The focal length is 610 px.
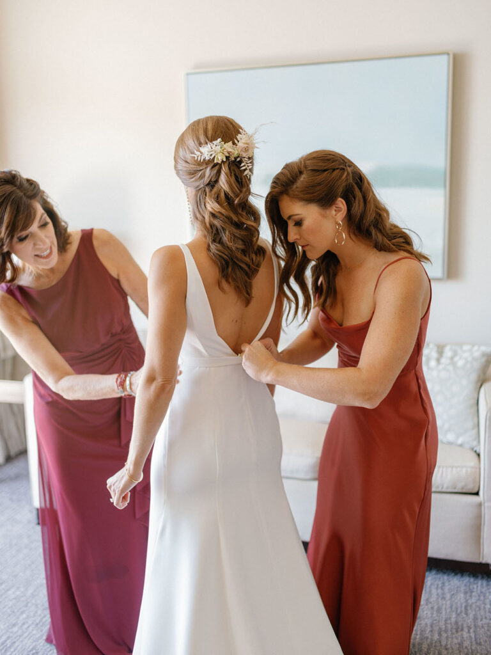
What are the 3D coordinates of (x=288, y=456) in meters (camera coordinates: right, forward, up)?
(0.20, 2.83, -0.59)

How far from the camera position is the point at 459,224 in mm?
3346

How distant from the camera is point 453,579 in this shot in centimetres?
273

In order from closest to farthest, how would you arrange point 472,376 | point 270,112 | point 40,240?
point 40,240
point 472,376
point 270,112

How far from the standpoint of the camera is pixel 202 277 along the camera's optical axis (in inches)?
58.3

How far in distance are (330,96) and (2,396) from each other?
2.35 meters

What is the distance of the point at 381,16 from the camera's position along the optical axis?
326cm

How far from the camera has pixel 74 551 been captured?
2102 millimetres

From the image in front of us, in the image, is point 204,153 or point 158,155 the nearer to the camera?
point 204,153

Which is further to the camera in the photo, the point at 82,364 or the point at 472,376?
the point at 472,376

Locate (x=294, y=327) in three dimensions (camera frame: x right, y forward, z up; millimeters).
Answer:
(287, 3602, -2)

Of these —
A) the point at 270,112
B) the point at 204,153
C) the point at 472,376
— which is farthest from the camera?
the point at 270,112

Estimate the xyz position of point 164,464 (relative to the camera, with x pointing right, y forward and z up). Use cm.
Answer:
(-21, 160, -36)

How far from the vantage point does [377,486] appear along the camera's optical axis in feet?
5.72

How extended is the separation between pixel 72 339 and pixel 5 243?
40 centimetres

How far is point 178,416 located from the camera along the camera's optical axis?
5.26 feet

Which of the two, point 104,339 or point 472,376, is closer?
point 104,339

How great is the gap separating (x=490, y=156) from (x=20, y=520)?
318cm

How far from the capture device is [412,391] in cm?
172

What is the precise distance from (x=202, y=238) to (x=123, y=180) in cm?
254

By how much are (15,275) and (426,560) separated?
156 cm

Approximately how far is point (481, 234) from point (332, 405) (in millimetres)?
1236

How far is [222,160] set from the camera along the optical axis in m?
1.43
